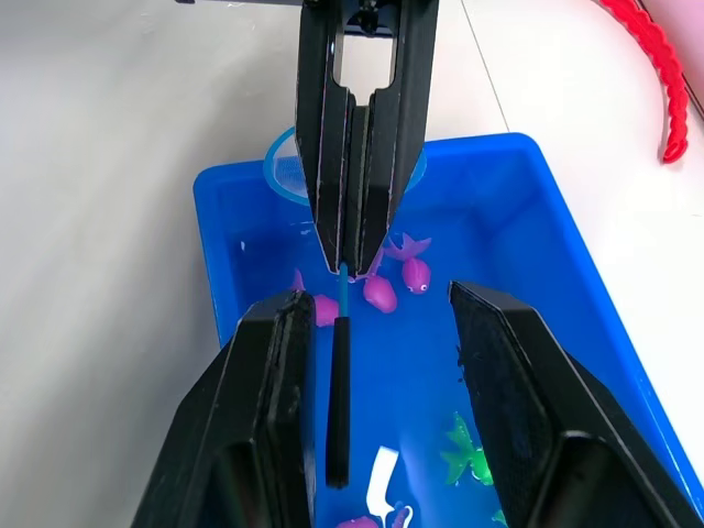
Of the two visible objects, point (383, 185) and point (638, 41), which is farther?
point (638, 41)

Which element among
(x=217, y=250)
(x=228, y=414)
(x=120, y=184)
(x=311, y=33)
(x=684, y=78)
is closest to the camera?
(x=228, y=414)

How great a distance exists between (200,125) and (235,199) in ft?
0.401

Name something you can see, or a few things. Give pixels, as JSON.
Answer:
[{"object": "net", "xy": [340, 374]}]

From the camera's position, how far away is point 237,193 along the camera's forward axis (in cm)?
21.3

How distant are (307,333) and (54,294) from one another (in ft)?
0.773

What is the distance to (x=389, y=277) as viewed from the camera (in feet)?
0.844

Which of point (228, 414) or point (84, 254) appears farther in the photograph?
point (84, 254)

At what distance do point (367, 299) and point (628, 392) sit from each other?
0.430ft

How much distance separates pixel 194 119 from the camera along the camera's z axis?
31.0 cm

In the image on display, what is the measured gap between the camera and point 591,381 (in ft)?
0.206

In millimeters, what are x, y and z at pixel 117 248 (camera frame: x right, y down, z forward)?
(-143, -7, 261)

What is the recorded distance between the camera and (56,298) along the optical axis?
0.245m

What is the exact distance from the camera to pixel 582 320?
0.217 meters

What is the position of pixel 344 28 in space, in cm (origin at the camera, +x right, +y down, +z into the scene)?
(-0.2, -5.7, 10.7)

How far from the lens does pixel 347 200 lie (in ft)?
0.346

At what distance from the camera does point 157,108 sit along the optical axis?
1.012 feet

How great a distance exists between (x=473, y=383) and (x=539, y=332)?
2.2 cm
